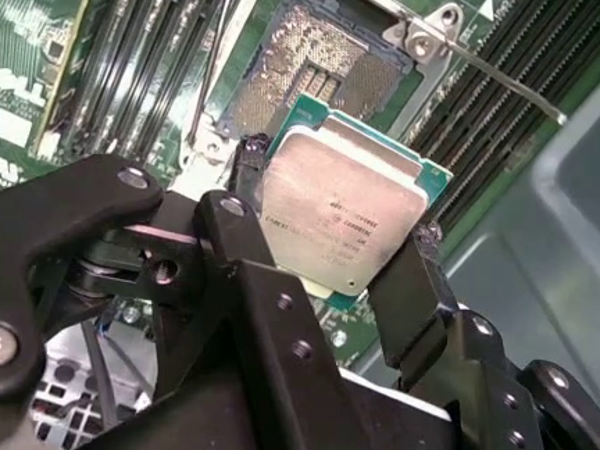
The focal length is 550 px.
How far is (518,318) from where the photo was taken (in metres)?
0.194

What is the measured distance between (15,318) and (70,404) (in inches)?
9.68

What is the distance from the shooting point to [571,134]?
213 mm

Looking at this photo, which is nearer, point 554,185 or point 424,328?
point 424,328

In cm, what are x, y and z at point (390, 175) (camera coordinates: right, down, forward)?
(2.4, -1.3, 14.6)

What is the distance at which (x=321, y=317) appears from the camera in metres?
0.263

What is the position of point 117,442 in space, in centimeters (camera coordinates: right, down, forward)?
(-2.1, 2.5, 6.1)

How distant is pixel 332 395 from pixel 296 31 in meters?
0.147

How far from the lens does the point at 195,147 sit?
8.26 inches

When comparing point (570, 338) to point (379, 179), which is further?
point (570, 338)

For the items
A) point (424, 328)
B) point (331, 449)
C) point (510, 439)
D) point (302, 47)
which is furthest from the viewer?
point (302, 47)

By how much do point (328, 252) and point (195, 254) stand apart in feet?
0.171

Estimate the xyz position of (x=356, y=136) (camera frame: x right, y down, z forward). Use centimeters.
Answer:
(1.5, -2.3, 14.6)

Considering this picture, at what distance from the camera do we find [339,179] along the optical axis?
0.145 meters

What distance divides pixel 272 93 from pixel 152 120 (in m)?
0.047

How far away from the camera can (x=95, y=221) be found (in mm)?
92

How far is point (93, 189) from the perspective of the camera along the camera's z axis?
98 mm

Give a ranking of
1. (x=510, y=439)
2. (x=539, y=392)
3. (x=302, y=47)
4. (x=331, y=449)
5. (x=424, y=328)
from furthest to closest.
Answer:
(x=302, y=47)
(x=424, y=328)
(x=539, y=392)
(x=510, y=439)
(x=331, y=449)

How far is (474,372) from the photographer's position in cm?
10.2

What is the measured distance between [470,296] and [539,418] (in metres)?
0.116

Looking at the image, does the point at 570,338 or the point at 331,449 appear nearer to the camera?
the point at 331,449

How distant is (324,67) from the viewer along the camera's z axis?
19.7cm
